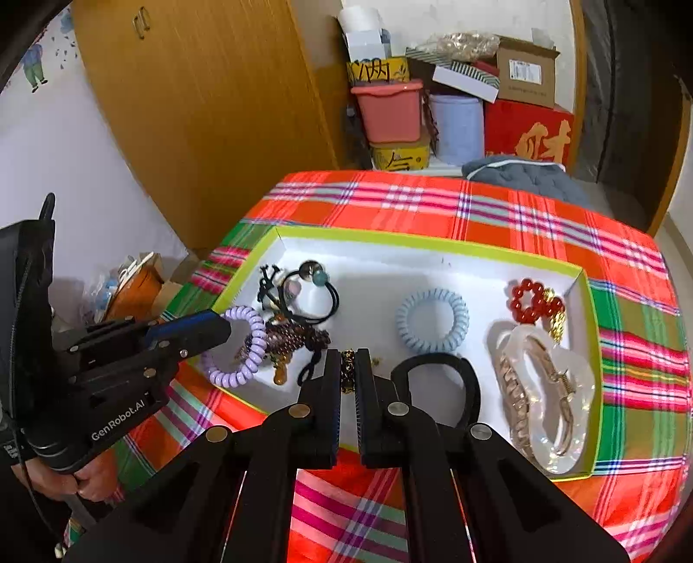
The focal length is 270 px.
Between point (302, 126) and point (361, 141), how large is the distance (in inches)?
9.92

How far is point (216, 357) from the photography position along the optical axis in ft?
0.61

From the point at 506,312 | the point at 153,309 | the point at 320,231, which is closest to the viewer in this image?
the point at 506,312

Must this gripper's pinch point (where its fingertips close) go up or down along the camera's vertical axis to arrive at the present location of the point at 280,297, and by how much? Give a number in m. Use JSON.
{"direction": "up", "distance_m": 0.032}

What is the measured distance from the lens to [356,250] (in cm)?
22.7

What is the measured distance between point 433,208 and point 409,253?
0.09 m

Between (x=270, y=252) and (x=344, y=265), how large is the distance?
0.07m

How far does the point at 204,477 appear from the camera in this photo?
0.05 metres

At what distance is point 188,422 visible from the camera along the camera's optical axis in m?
0.17

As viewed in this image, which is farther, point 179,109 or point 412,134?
point 412,134

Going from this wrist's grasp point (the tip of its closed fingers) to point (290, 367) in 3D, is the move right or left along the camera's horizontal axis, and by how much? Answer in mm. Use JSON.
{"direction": "left", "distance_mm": 40}

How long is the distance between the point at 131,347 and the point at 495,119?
1.06 metres

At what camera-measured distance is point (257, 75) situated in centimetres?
44.6

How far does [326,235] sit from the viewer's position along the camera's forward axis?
229 mm

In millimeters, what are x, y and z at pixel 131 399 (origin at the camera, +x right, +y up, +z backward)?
(-92, -47, -80)

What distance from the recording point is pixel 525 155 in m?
0.75

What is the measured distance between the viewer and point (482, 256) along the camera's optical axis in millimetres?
182

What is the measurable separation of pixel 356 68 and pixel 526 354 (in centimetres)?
86.3

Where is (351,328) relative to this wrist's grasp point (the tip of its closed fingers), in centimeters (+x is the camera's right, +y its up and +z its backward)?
(0.3, 0.9, -6.5)

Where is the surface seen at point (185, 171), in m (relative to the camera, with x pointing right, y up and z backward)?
(-0.534, 0.399, -0.711)

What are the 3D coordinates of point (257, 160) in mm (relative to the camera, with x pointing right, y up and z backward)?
(-245, 366, -656)

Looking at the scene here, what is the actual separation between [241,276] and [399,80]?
0.79 meters

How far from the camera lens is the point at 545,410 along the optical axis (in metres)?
0.10

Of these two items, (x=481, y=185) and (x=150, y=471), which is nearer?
(x=150, y=471)

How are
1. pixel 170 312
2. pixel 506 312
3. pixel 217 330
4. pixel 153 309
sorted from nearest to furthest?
pixel 217 330
pixel 506 312
pixel 170 312
pixel 153 309

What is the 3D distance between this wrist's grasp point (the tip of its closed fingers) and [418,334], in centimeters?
7.1
